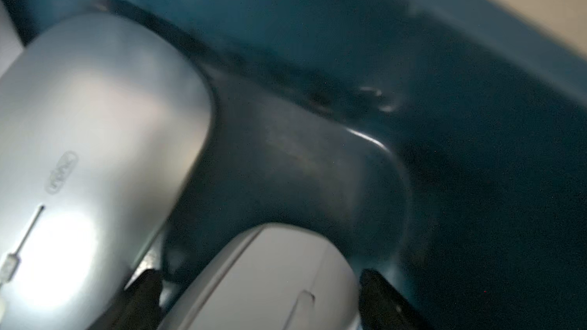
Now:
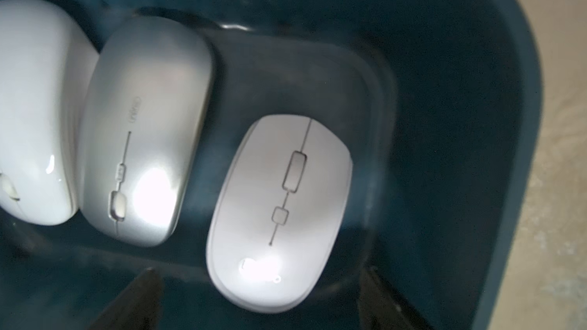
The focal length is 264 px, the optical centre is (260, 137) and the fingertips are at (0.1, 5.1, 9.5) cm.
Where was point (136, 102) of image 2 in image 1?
[68, 160]
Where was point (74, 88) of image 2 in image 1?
out of view
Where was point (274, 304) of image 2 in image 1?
out of view
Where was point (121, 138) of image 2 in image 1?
[24, 214]
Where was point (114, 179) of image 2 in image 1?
out of view
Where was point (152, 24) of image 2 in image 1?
[127, 33]
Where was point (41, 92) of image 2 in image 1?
out of view
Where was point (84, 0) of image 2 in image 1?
out of view
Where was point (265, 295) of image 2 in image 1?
out of view
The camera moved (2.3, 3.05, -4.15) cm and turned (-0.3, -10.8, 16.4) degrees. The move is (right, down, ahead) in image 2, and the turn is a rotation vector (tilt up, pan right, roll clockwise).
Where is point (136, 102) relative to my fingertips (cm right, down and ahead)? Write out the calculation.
Match in image 1: (68, 160)
Lens distortion: small
With the camera's turn undone = (68, 160) rotated by (0.3, 10.8, -16.4) degrees = (147, 197)
Parallax in y = 197 - 102 = 95 px
Pixels from centre = 197 - 137 = 60 px
Depth = (focal length * move down - pixels from centre * move ahead) / parallax = (264 * 3.05 - 60 * (-4.15)) / 95 = (805.2 - (-249)) / 95 = 1054.2 / 95 = 11.1 cm
Right of the camera = (x - centre x) * depth / focal length = (136 - 260) * 11.1 / 264 = -5.2 cm
Down from the camera = (y - centre y) * depth / focal length = (102 - 137) * 11.1 / 264 = -1.5 cm
From the fingertips = (right, down, depth) - fingertips = (-5.2, -1.5, 11.1) - (0.1, 5.1, 9.5) = (-5.3, -6.6, 1.6) cm
If I closed now, would that point be between the fingertips? no
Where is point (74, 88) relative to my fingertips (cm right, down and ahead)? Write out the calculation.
Match in image 1: out of view, so can't triangulate
Depth: about 12.5 cm
Right of the camera: about -8.9 cm
Down from the camera: about -2.2 cm
From the fingertips = (right, down, depth) - fingertips = (-8.9, -2.2, 12.5) - (0.1, 5.1, 9.5) = (-9.0, -7.3, 3.0) cm
If I closed now, would that point be between the fingertips? no
